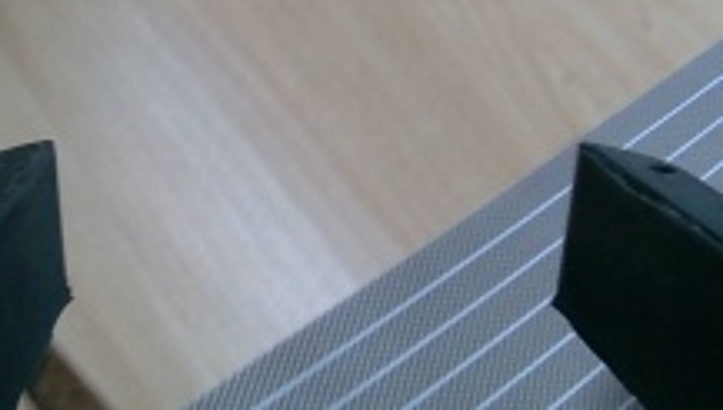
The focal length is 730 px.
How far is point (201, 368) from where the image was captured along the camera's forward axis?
0.224 meters

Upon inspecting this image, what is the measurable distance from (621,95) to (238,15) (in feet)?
0.505

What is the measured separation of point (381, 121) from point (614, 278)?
183 millimetres

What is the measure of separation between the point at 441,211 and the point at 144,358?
11.3 cm

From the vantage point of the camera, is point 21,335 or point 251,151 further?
point 251,151

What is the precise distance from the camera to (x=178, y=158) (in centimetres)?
25.1

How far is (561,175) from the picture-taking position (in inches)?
10.97

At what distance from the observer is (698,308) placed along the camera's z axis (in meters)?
0.084

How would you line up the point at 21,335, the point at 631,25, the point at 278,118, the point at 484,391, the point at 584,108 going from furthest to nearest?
1. the point at 631,25
2. the point at 584,108
3. the point at 278,118
4. the point at 484,391
5. the point at 21,335

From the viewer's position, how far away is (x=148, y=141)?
0.823 ft

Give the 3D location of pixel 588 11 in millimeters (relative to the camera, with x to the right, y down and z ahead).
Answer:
(93, -81, 315)

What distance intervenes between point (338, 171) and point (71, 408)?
16.7cm

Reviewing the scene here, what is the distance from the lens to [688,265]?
0.278 ft

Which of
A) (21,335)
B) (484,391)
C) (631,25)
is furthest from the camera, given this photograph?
(631,25)

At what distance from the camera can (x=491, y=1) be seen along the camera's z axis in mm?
308

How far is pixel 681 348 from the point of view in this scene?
8.7 cm

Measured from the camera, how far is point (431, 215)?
10.30 inches

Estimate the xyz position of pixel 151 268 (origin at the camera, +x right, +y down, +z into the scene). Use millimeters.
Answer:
(-69, 21, 233)

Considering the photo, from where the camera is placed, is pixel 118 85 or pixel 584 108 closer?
pixel 118 85

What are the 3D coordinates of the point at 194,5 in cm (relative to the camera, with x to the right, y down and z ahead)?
(-6.7, -8.0, 27.9)

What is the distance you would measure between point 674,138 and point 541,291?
88mm

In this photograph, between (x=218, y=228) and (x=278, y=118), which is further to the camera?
(x=278, y=118)

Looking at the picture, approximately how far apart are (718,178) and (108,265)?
0.735 ft
